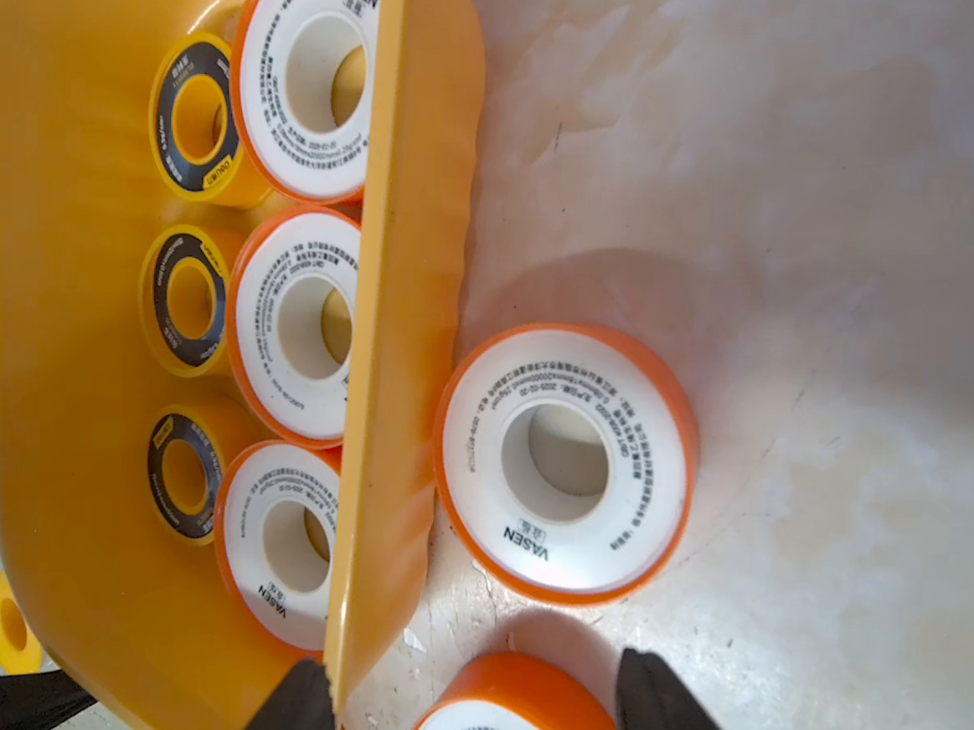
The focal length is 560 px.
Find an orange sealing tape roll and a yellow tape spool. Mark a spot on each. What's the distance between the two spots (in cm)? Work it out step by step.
Orange sealing tape roll: at (296, 272), depth ≈ 18.8 cm
Yellow tape spool: at (195, 136), depth ≈ 21.7 cm
Gap in the image plane ≈ 7.2 cm
Depth gap = 21.7 - 18.8 = 2.9 cm
Distance = √(gap in the image plane² + depth gap²) = √(7.2² + 2.9²) = 7.8 cm
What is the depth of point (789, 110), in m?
0.140
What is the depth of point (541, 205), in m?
0.171
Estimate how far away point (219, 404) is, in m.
0.233
